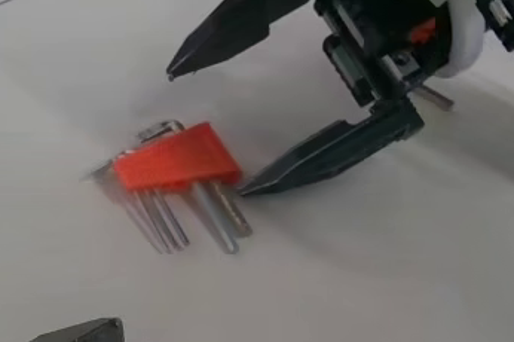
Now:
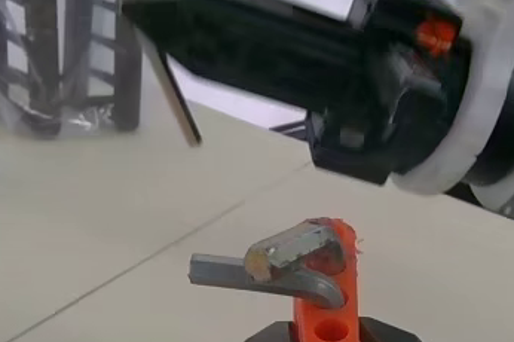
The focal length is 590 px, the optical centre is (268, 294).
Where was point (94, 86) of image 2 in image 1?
out of view
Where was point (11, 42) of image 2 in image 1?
out of view
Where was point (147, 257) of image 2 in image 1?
out of view
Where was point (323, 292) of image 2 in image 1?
moved
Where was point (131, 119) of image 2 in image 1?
out of view
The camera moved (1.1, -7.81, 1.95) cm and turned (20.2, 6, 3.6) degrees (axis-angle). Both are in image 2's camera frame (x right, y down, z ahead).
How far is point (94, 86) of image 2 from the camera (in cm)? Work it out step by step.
Match in image 1: out of view, so can't triangulate
Depth by eye ~ 63.5 cm
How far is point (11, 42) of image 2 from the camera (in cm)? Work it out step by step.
Match in image 1: out of view, so can't triangulate
Depth by eye ~ 56.0 cm
